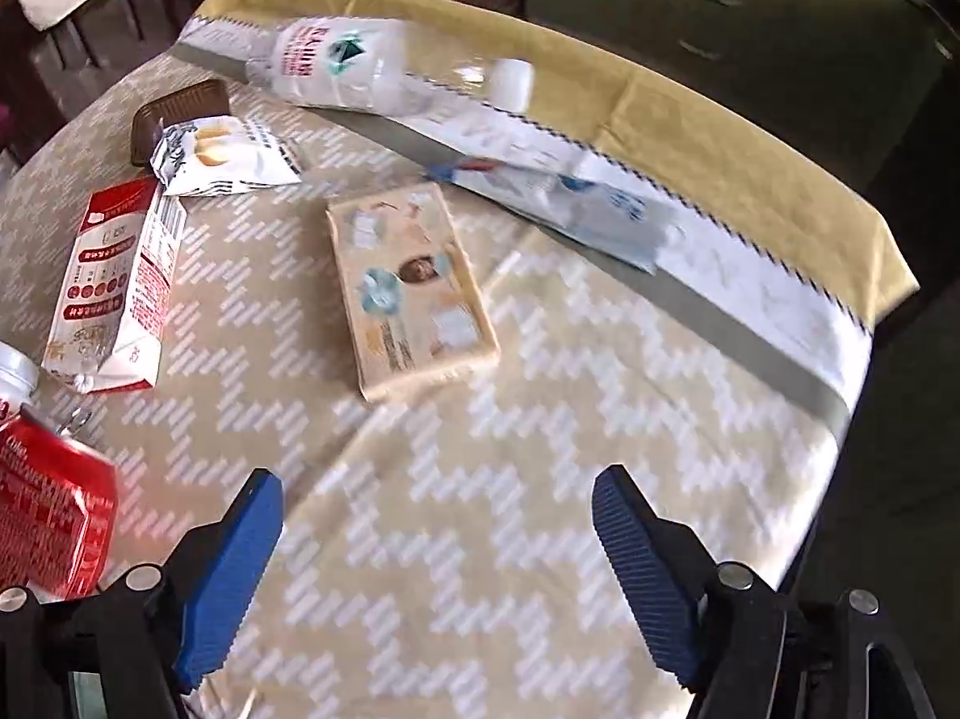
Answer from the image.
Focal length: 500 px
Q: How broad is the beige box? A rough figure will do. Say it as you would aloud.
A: Fifty-seven millimetres.
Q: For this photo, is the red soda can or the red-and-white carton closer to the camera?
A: The red soda can.
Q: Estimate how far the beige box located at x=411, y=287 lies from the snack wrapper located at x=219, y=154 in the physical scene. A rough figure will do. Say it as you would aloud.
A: One hundred thirty millimetres.
